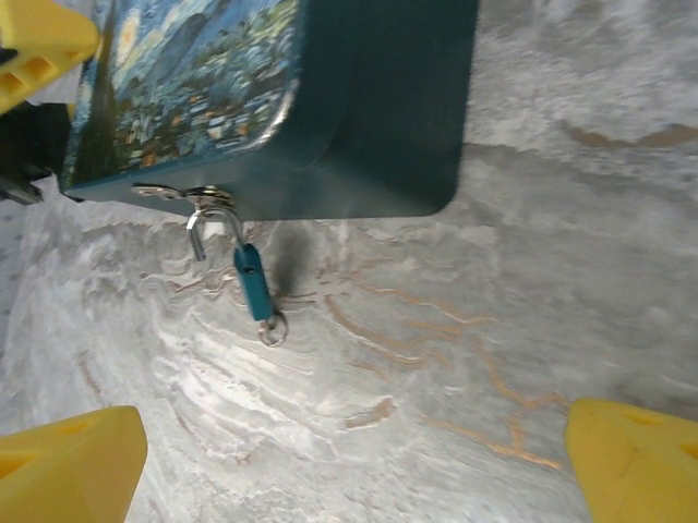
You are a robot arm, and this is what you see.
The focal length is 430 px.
Input: Someone sees this photo reflected in a mirror. Which half, left or right, should they look at to find the part of the starry-night box near (196, 76)? Return JSON.
Output: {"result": "right"}
Input: Which side of the starry-night box near (196, 76) would you tap to send it away from the middle of the picture, right or left? Return JSON.
Output: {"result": "right"}
